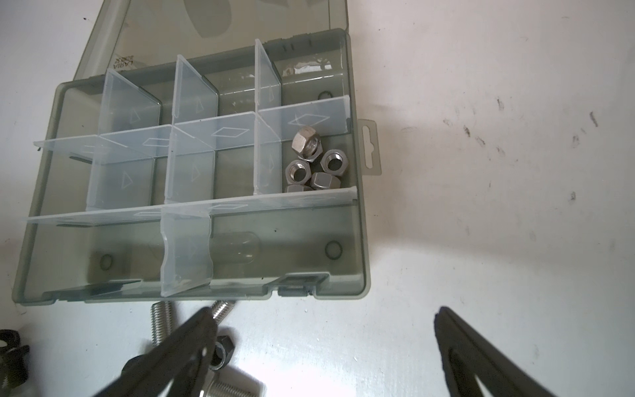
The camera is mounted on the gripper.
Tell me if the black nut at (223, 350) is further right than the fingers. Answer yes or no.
No
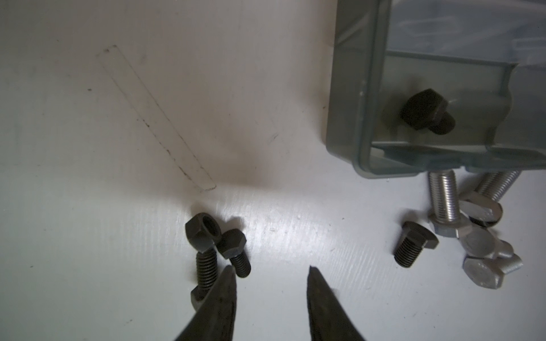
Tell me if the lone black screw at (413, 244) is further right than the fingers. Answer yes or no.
Yes
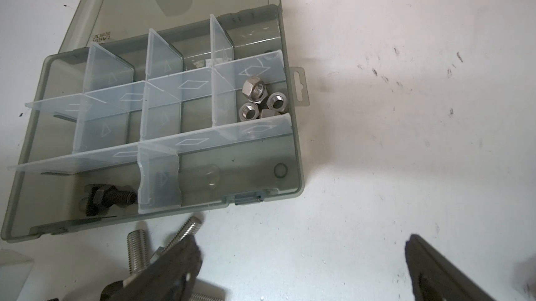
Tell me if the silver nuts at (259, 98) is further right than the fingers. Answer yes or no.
No
